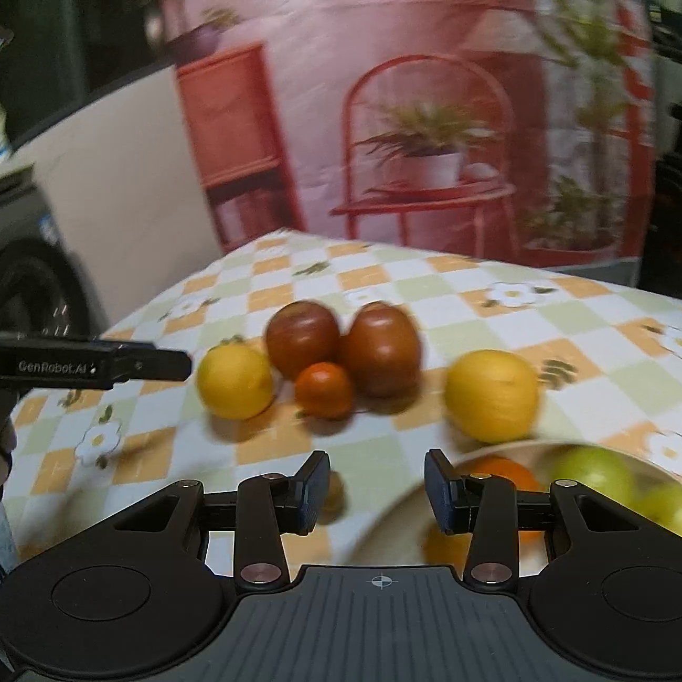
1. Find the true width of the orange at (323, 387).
4 cm
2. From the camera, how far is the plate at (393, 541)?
18 cm
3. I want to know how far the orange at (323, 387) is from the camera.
25 cm
